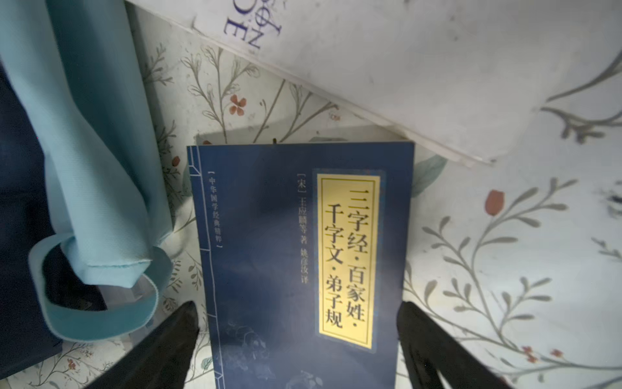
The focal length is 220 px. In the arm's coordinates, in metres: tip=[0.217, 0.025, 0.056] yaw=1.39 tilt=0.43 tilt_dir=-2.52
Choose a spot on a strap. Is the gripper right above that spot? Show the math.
Strap: pixel (78, 326)
Going straight down, the gripper lands at: (316, 273)
Gap right in the image ≈ -0.133 m
Gap up in the image ≈ -0.030 m
Image right, in the arm's axes = (cos(yaw), sin(yaw)) = (cos(1.39), sin(1.39)) = (0.180, 0.984)
Image up, in the arm's axes = (-sin(yaw), cos(yaw)) = (-0.984, 0.180)
Move = gap right * image right + gap up * image up = -0.133 * (0.180, 0.984) + (-0.030) * (-0.984, 0.180) = (0.006, -0.136) m
Target = tip + move = (0.217, 0.025) + (0.006, -0.136) = (0.223, -0.111) m
Distance to move = sqrt(0.006^2 + (-0.136)^2) = 0.136 m
Lined up (within 0.02 m)? 0.136 >= 0.02, so no
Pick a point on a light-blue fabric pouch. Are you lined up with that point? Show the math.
Light-blue fabric pouch: pixel (104, 238)
Going straight down, the gripper lands at: (316, 273)
Gap right in the image ≈ -0.096 m
Gap up in the image ≈ 0.026 m
Image right, in the arm's axes = (cos(yaw), sin(yaw)) = (cos(1.39), sin(1.39)) = (0.180, 0.984)
Image up, in the arm's axes = (-sin(yaw), cos(yaw)) = (-0.984, 0.180)
Move = gap right * image right + gap up * image up = -0.096 * (0.180, 0.984) + 0.026 * (-0.984, 0.180) = (-0.043, -0.090) m
Target = tip + move = (0.217, 0.025) + (-0.043, -0.090) = (0.174, -0.065) m
Distance to move = sqrt((-0.043)^2 + (-0.090)^2) = 0.100 m
Lined up (within 0.02 m)? 0.100 >= 0.02, so no
